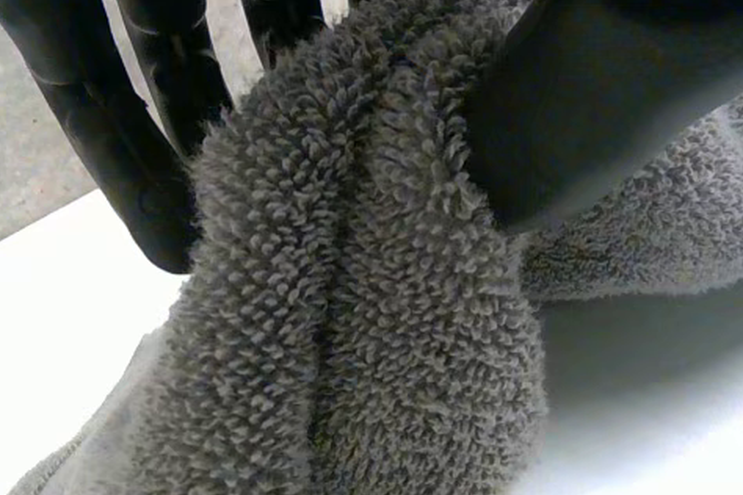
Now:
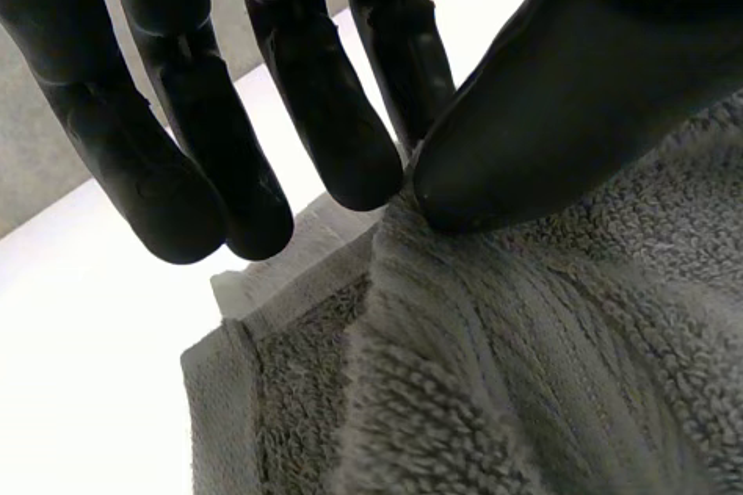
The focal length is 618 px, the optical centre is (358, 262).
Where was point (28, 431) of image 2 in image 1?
out of view
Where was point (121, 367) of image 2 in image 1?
out of view
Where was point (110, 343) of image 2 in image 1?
out of view
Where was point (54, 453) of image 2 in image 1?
out of view
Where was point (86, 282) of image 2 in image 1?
out of view
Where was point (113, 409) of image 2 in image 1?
out of view
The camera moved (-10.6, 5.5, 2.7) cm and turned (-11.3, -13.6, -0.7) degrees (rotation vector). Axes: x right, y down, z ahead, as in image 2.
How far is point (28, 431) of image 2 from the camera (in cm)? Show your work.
Match in image 1: out of view, so can't triangulate
Depth ≈ 32.6 cm
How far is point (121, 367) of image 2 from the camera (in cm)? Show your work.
Match in image 1: out of view, so can't triangulate
Depth ≈ 33.0 cm
